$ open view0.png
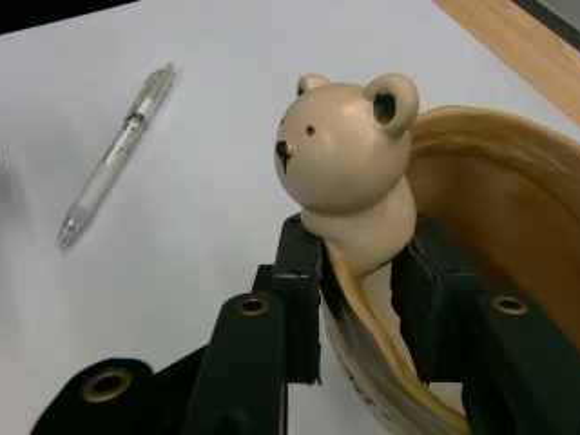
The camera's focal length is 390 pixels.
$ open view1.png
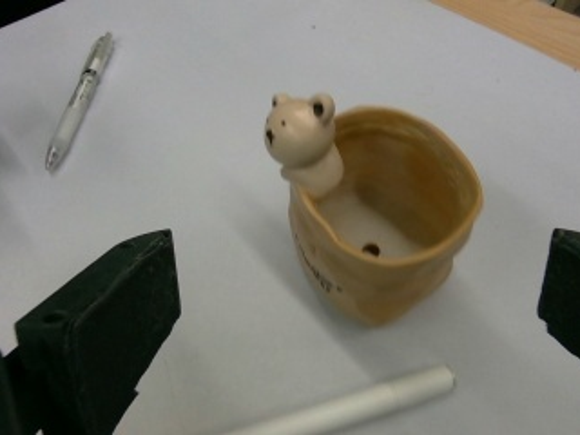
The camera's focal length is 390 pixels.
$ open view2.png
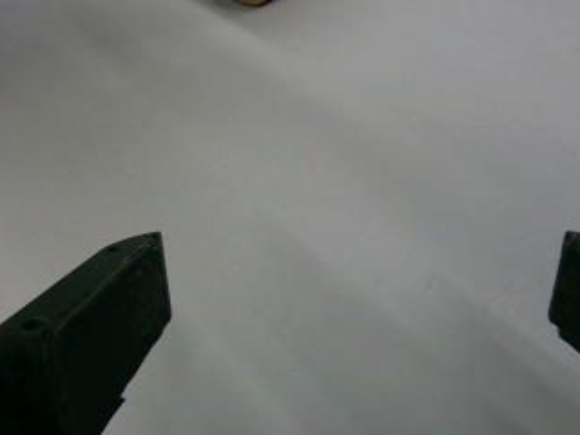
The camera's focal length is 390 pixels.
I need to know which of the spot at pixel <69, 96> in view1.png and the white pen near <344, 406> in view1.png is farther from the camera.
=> spot at pixel <69, 96> in view1.png
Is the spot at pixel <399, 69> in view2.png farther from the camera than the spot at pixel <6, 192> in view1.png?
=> no
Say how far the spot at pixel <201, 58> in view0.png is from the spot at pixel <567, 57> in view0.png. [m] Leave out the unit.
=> 0.309
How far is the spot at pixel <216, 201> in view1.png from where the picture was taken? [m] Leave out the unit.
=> 0.251
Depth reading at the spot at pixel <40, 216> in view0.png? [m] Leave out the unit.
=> 0.237
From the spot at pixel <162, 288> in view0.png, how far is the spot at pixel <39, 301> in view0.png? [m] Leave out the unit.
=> 0.062
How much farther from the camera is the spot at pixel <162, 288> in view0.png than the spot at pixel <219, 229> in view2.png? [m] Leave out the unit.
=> 0.058
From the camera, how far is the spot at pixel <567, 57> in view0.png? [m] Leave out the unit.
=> 0.322
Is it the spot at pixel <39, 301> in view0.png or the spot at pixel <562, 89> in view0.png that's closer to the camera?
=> spot at pixel <39, 301> in view0.png
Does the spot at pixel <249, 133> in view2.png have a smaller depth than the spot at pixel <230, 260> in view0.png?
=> yes
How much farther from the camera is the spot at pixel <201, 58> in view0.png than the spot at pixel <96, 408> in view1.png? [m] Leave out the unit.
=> 0.236
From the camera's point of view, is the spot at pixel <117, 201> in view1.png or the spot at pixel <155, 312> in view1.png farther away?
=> spot at pixel <117, 201> in view1.png
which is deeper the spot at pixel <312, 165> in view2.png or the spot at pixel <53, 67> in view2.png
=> spot at pixel <53, 67> in view2.png
